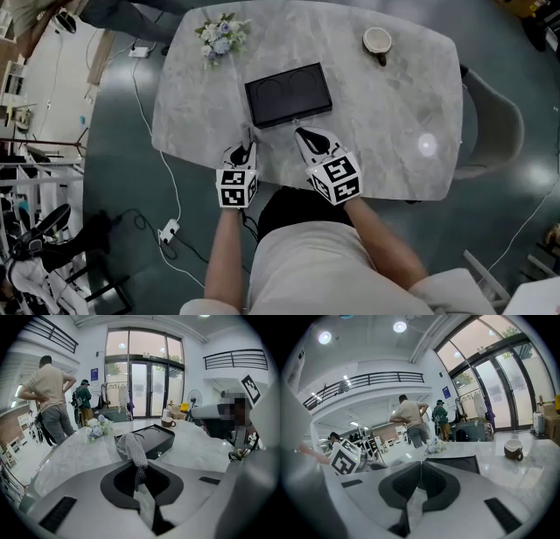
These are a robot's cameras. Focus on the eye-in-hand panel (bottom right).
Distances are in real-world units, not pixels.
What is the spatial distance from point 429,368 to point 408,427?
332.5 centimetres

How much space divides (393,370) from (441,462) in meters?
3.883

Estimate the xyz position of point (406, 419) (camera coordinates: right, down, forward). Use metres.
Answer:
(-0.285, -0.184, 1.268)

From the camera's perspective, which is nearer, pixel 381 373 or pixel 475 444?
pixel 475 444

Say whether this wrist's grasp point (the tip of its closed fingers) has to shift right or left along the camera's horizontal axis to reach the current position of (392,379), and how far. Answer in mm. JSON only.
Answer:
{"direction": "left", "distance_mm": 1232}

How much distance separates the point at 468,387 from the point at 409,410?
2.377 meters

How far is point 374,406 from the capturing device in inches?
112.60

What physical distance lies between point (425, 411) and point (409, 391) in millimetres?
1711

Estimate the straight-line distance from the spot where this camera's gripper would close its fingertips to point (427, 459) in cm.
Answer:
25.9

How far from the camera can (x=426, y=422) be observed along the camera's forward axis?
3567 mm

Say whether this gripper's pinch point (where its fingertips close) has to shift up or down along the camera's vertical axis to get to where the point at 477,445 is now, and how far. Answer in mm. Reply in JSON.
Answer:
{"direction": "down", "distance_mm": 67}

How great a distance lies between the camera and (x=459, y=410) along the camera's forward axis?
2.223 metres

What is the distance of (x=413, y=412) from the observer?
1.264 m

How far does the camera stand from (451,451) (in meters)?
0.471

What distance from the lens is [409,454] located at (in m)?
0.670

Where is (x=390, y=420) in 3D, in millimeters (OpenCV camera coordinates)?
(-572, -161, 1178)

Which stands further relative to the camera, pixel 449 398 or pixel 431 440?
pixel 449 398

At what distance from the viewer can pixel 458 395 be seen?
2.288 m

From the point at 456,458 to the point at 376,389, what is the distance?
9.166ft

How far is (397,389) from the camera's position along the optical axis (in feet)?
7.324

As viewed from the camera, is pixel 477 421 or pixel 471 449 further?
pixel 477 421

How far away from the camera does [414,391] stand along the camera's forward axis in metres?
2.563

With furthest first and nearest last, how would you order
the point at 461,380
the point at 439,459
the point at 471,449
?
1. the point at 461,380
2. the point at 471,449
3. the point at 439,459

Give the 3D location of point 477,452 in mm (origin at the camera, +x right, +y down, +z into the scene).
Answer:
(344, 147, 322)

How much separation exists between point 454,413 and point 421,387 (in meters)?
1.866

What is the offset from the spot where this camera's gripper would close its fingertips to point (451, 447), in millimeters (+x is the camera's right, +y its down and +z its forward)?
(262, 107, 407)

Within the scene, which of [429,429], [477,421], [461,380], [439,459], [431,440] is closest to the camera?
[439,459]
